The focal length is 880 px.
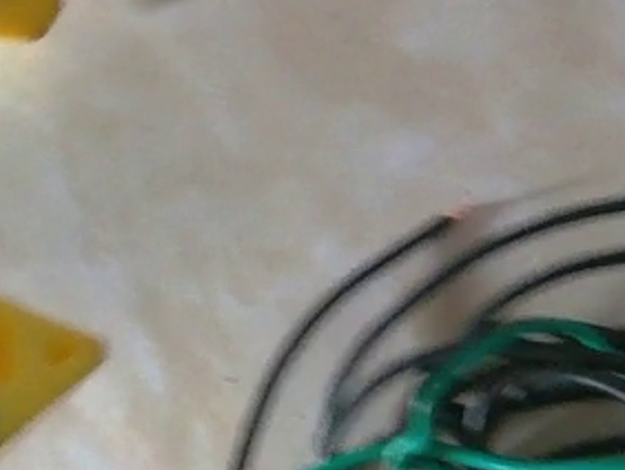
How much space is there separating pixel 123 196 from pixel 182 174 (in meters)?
0.015

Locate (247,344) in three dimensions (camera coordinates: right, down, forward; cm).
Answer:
(-1.3, 2.3, 18.7)

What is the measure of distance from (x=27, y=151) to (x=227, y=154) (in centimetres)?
4.9

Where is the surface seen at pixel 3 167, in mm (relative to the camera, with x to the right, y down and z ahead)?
(-70, -15, 213)

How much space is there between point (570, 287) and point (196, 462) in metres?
0.086

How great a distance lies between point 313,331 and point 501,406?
0.144ft

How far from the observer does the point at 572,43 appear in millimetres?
175

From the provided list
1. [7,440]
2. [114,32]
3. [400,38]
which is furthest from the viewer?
[114,32]

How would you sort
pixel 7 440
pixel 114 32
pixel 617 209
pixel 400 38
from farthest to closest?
pixel 114 32 → pixel 400 38 → pixel 617 209 → pixel 7 440

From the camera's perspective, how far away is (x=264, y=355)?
0.185 meters

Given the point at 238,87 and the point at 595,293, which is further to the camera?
the point at 238,87

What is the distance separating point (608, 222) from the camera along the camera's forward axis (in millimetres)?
166

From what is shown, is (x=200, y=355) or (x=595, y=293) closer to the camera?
(x=595, y=293)

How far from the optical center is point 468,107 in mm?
179

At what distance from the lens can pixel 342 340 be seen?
0.591ft

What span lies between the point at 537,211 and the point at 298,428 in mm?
66

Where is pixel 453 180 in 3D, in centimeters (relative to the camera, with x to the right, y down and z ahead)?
(2.9, -1.1, 17.8)

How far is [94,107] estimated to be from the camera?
20.8 centimetres

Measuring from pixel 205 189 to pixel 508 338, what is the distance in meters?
0.076

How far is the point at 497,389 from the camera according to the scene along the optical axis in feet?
0.512

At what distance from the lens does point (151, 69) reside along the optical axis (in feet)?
0.672

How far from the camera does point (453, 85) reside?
0.181 m
